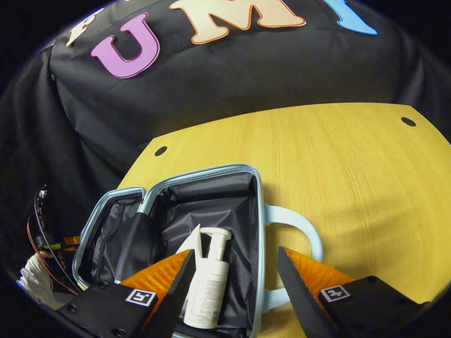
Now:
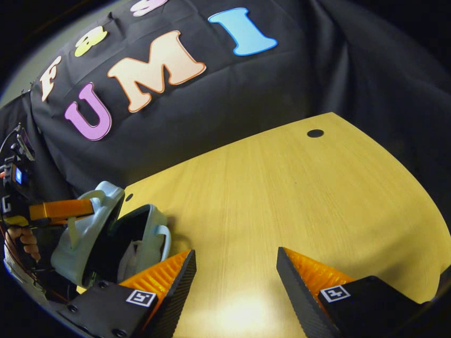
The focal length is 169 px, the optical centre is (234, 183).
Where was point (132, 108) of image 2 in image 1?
[197, 39]
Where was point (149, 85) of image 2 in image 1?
[229, 20]
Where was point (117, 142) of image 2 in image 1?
[158, 79]
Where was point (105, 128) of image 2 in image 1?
[146, 61]
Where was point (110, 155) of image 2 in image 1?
[142, 96]
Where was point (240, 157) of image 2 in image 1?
[340, 124]
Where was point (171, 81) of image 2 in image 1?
[261, 22]
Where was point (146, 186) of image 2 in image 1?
[189, 137]
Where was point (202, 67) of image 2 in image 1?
[301, 21]
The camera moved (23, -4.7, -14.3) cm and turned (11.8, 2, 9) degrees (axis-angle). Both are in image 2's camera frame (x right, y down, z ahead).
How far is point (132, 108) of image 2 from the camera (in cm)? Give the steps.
Match in image 1: (197, 39)
Lens distortion: too large to triangulate
Estimated depth ≈ 56.1 cm
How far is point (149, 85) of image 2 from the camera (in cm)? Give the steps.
Match in image 1: (229, 20)
Lens distortion: too large to triangulate
Estimated depth ≈ 50.8 cm
